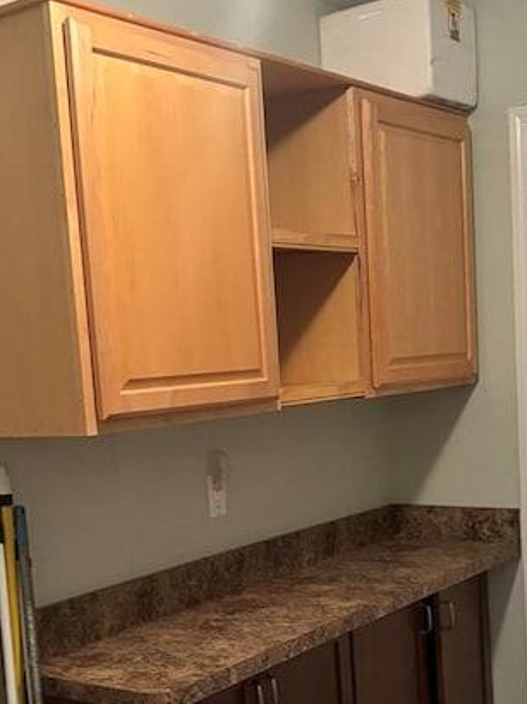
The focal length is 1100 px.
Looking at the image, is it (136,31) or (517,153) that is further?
(517,153)

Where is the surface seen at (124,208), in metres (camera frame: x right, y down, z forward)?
(-0.26, -0.27, 2.14)

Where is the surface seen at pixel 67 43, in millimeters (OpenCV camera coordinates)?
(-350, -547, 2044)

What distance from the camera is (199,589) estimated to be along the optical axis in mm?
2714

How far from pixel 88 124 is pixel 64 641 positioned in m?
1.08

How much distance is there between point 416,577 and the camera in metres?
2.84

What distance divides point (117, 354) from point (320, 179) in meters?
1.01

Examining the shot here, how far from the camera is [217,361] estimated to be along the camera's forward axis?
2.32 meters

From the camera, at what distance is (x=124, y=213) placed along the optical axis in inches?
84.1

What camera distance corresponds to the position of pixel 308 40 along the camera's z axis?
10.5ft

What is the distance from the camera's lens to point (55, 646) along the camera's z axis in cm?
232

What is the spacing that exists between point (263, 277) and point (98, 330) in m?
0.52

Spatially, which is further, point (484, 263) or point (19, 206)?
point (484, 263)

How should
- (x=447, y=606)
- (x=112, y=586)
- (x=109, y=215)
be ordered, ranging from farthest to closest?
1. (x=447, y=606)
2. (x=112, y=586)
3. (x=109, y=215)

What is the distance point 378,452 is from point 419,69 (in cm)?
115

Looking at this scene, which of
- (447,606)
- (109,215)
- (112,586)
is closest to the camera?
(109,215)

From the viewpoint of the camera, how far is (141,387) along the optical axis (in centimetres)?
215

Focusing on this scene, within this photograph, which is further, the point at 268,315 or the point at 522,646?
the point at 522,646

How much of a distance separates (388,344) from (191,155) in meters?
0.86

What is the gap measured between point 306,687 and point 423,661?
1.84 ft

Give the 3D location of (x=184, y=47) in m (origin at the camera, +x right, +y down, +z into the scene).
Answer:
(-0.16, -0.61, 2.29)

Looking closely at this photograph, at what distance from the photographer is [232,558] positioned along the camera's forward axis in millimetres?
2827

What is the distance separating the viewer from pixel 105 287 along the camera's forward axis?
2071mm
